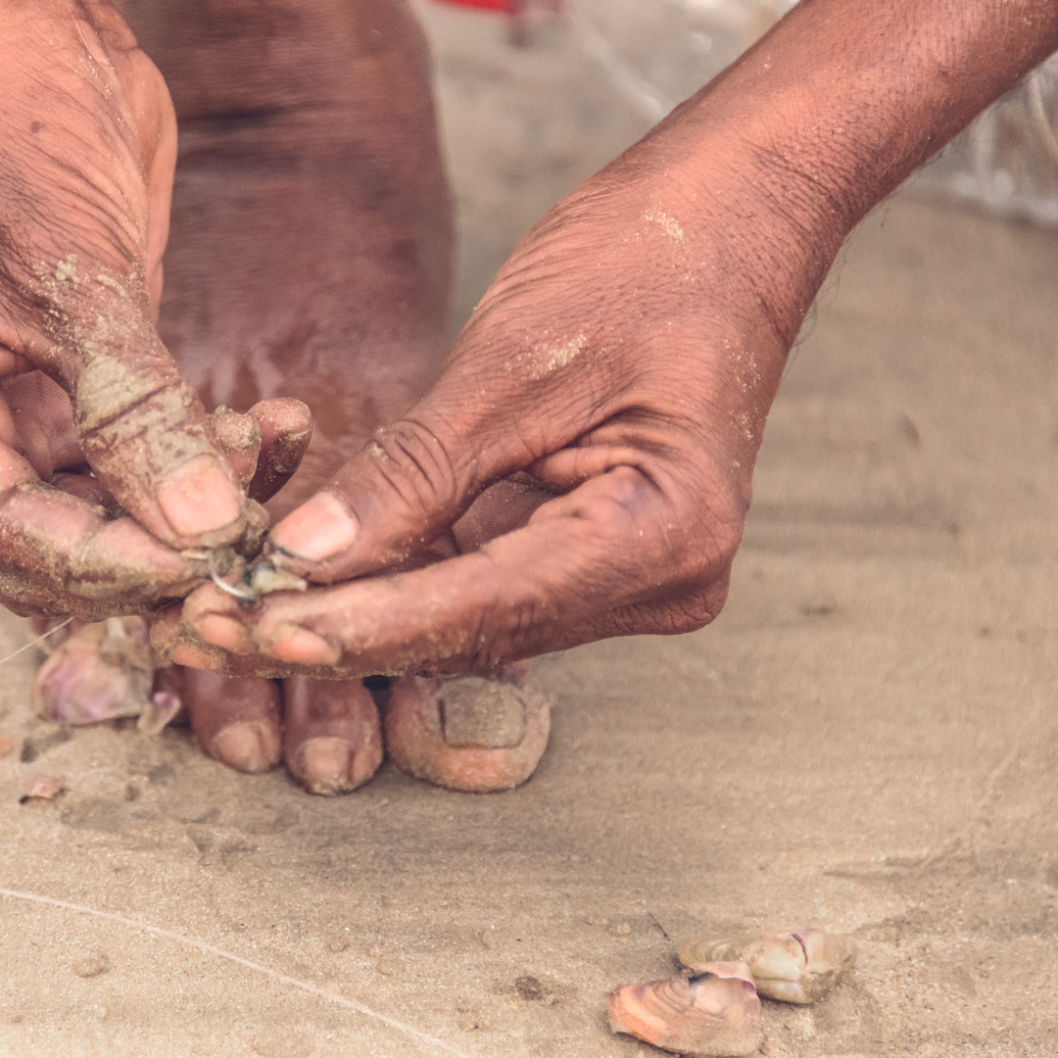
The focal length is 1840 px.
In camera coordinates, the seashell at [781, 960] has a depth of 315 mm.
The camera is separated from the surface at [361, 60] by 450 mm.
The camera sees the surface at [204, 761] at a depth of 363 mm.
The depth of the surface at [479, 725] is 354 mm.
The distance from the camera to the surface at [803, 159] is 341 mm.
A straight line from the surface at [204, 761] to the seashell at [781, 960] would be 115 mm long.
